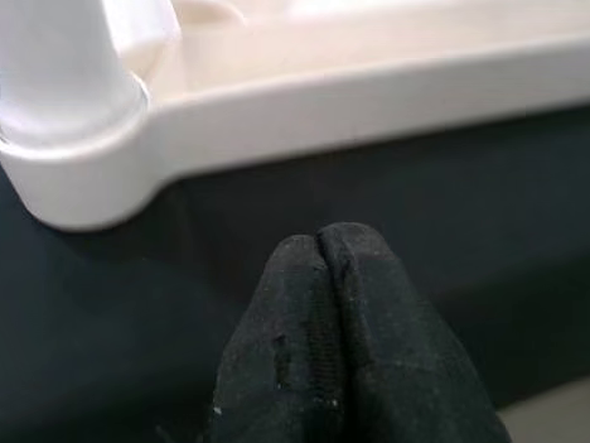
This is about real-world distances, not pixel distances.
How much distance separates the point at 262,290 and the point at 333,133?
0.464ft

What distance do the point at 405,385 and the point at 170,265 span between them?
0.130 m

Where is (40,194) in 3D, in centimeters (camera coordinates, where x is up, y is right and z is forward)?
(0.9, -8.7, 17.5)

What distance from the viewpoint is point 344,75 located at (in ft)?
0.639

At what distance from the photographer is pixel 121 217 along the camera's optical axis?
0.620 feet

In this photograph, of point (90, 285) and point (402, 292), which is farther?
point (90, 285)

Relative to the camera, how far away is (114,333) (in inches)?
6.40

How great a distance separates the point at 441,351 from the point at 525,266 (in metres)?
0.140

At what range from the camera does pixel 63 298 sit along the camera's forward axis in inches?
6.70

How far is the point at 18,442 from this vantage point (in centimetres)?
14.4

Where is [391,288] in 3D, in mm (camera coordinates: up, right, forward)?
(-9, 13, 73)

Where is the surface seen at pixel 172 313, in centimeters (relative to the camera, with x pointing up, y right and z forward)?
(-3.0, -4.0, 16.7)

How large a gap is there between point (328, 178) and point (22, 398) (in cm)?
12.6

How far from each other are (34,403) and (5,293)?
0.141 feet

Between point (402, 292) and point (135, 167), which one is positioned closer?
point (402, 292)

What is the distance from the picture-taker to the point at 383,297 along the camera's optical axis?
0.234 feet

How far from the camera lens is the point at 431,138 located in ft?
0.728

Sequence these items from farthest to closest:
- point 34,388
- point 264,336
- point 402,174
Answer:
1. point 402,174
2. point 34,388
3. point 264,336

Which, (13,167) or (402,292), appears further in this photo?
(13,167)

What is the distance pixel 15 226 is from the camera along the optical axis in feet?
0.617

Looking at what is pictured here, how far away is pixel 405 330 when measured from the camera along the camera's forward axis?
6.6cm

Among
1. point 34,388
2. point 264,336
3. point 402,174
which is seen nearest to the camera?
point 264,336

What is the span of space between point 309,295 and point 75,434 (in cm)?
11.1
